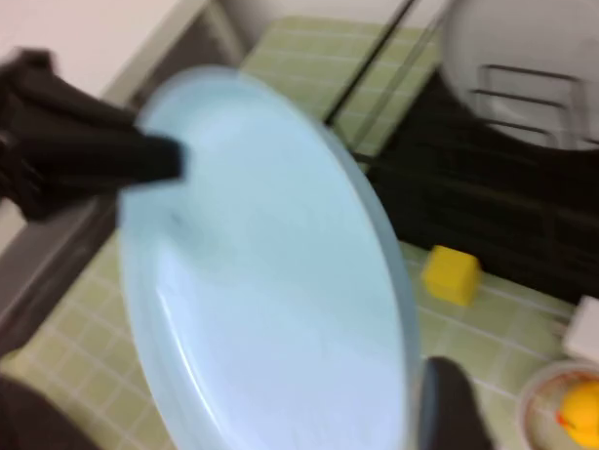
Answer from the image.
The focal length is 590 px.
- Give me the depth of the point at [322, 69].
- Approx. 80.7 cm
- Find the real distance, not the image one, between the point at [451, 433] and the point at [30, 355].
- Approx. 72.8 cm
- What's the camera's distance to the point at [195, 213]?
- Approx. 27.9 cm
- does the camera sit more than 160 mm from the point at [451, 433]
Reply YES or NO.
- NO
